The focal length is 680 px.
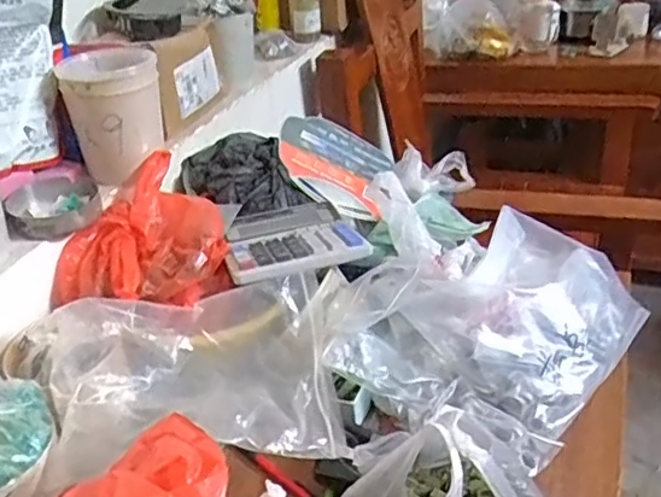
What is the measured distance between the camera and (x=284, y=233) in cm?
81.9

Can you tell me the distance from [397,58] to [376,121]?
152 mm

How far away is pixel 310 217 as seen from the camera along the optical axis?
854 mm

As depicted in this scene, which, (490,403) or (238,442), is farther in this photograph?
(490,403)

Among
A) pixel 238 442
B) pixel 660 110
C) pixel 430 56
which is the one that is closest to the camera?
pixel 238 442

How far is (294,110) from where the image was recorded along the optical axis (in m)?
1.287

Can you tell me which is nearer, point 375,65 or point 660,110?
point 375,65

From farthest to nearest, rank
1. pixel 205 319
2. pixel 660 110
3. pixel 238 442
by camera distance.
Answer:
pixel 660 110, pixel 205 319, pixel 238 442

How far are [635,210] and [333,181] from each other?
56.3cm

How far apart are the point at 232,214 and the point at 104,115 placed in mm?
188

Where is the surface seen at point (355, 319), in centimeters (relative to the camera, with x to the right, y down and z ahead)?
(2.5, 7.2, 69.9)

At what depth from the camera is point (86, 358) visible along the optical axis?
64.8cm

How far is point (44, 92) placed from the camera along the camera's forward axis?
0.807 metres

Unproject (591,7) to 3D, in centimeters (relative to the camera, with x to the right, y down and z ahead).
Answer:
(72.3, -66.7, 189.2)

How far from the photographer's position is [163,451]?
19.42 inches

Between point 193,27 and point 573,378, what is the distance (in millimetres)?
695

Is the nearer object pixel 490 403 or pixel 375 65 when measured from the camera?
pixel 490 403

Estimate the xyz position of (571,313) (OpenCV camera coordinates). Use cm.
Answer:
(28.1, 7.5, 79.7)

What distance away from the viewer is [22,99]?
30.81 inches

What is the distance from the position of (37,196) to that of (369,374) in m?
0.432

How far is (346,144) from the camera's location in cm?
105.4

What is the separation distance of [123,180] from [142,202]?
71 mm

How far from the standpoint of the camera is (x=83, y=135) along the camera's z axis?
82.5cm
